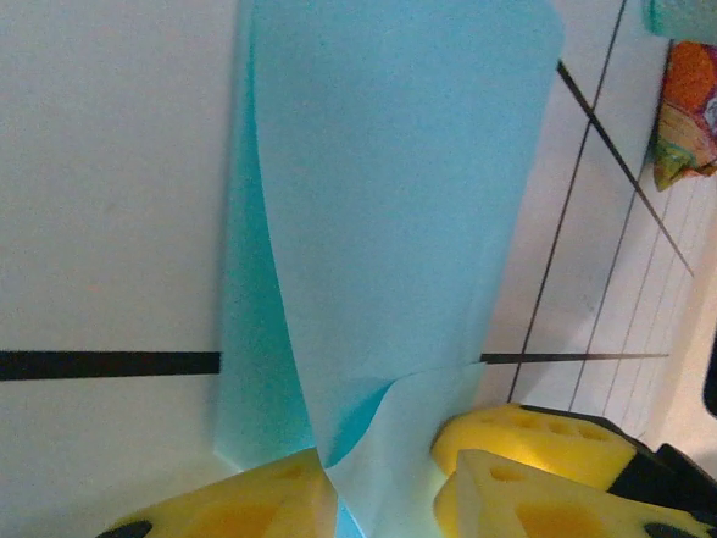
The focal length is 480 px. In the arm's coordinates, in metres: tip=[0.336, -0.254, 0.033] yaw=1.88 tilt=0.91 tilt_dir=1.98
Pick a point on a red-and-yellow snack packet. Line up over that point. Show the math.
Red-and-yellow snack packet: pixel (698, 110)
Spot straight below the gripper: (315, 427)
Offset right in the image ≈ 0.252 m
Offset up in the image ≈ 0.061 m
Image right, in the arm's axes = (cos(yaw), sin(yaw)) = (cos(1.88), sin(1.88)) = (-0.304, 0.953)
Image up, in the arm's axes = (-sin(yaw), cos(yaw)) = (-0.953, -0.304)
Move = offset right · image right + offset up · image up = 0.252 · (-0.304, 0.953) + 0.061 · (-0.953, -0.304) = (-0.135, 0.222) m
Target = tip + move = (0.336, -0.254) + (-0.135, 0.222) = (0.201, -0.032) m
Distance to move = √((-0.135)² + 0.222²) = 0.260 m
Lined up before the move (within 0.02 m)? 0.260 ≥ 0.02, so no
